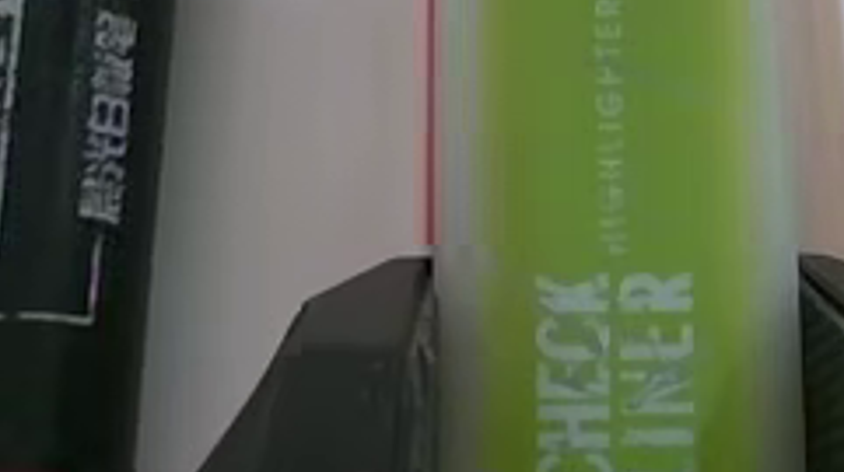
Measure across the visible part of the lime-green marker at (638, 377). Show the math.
Physical size ≈ 2.2 cm
Edges: (450, 377), (796, 377)
Size in pixels = 796 - 450 = 346 px
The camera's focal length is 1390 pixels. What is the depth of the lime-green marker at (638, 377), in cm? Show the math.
Distance from the camera = focal length · physical size / size in pixels = 1390 · 2.2 / 346 = 8.8 cm
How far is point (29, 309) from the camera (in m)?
0.111
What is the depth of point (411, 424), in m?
0.075
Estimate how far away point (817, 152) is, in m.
0.111
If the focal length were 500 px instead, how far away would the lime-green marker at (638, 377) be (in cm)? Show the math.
Distance from the camera = focal length · physical size / size in pixels = 500 · 2.2 / 346 = 3.2 cm
